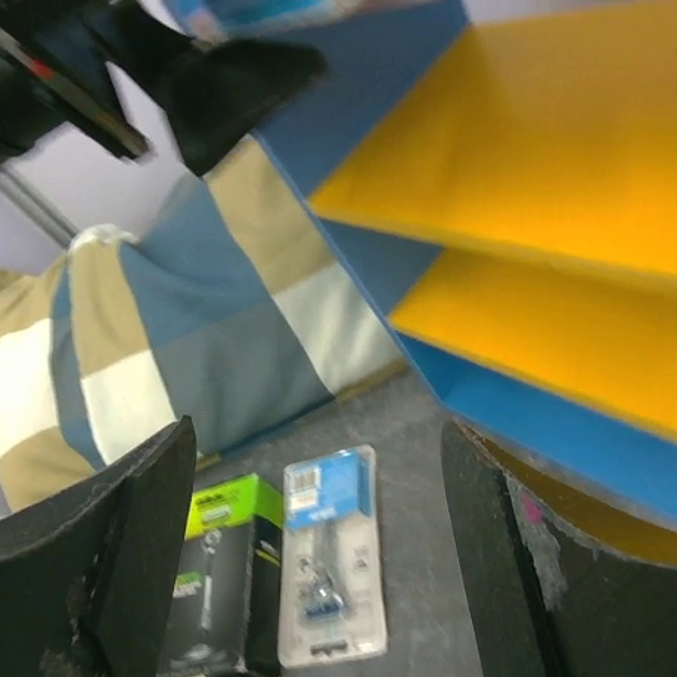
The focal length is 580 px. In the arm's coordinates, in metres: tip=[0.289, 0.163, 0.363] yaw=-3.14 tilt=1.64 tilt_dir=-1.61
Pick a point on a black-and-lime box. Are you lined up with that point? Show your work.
Black-and-lime box: at (220, 645)
Spot straight below the gripper: (446, 566)
Error right in the picture ~ -0.274 m
Error up in the picture ~ 0.080 m (measured in the arm's xy plane; from this camera angle, the point appears below the landing spot)
Picture right, in the arm's axes = (cos(yaw), sin(yaw)) = (cos(-3.14), sin(-3.14)) = (-1.000, -0.002)
Picture up, in the arm's axes = (-sin(yaw), cos(yaw)) = (0.002, -1.000)
Move = error right * picture right + error up * picture up = -0.274 * (-1.000, -0.002) + 0.080 * (0.002, -1.000) = (0.274, -0.079) m
Target = tip + move = (0.289, 0.163) + (0.274, -0.079) = (0.563, 0.084) m
Length of the move = sqrt(0.274**2 + (-0.079)**2) = 0.285 m
Lined up (within 0.02 m)? 0.285 >= 0.02, so no
